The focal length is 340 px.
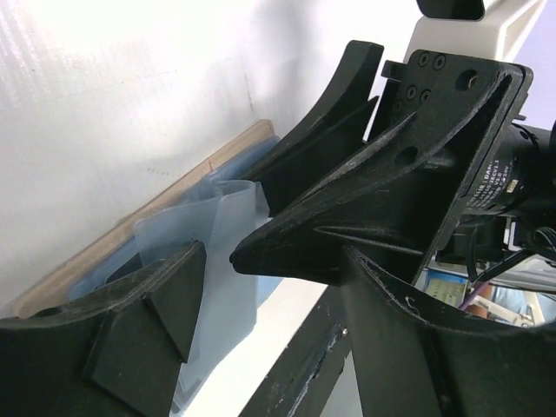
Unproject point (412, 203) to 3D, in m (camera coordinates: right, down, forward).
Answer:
(0.057, -0.004, 0.147)

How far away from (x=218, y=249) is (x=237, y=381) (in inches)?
4.54

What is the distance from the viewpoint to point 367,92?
0.584ft

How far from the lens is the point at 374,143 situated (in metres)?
0.137

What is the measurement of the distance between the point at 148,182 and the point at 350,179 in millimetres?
86

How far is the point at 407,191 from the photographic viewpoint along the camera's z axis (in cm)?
14.3

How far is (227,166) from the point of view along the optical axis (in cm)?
18.3

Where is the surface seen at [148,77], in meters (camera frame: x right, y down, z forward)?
(-0.056, -0.056, 0.140)

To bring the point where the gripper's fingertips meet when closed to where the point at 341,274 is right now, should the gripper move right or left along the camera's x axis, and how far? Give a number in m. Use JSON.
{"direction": "right", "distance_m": 0.029}

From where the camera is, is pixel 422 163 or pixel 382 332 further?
pixel 422 163

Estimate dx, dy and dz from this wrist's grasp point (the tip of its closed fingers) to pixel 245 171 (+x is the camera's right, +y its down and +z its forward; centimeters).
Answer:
(-1.5, -3.8, 3.7)

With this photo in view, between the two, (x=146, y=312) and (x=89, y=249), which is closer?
(x=146, y=312)

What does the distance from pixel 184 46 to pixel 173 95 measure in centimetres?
2.4

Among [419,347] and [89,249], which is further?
[89,249]

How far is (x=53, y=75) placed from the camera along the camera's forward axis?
0.111 meters

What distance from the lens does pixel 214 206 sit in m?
0.157

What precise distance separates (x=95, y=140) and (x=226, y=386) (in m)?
0.167

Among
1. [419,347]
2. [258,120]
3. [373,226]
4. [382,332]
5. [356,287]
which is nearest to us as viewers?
[419,347]

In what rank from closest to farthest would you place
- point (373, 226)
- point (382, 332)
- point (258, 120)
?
point (382, 332), point (373, 226), point (258, 120)

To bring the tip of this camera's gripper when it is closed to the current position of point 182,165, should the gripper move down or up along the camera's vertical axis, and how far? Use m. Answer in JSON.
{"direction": "up", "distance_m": 0.038}

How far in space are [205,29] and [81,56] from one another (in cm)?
6.5

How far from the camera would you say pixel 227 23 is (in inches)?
6.83

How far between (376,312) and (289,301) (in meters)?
0.190

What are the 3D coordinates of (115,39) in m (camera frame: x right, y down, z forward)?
(-0.063, -0.065, 0.127)

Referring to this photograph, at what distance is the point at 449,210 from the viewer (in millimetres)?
136

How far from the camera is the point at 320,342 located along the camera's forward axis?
1.086 ft

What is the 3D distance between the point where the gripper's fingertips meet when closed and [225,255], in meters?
0.028
